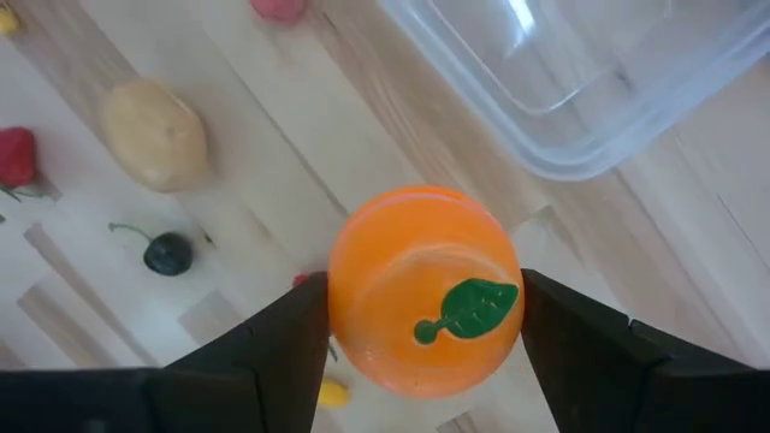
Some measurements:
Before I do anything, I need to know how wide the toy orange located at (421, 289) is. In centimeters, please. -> 4.5 centimeters
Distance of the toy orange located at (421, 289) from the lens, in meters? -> 0.086 meters
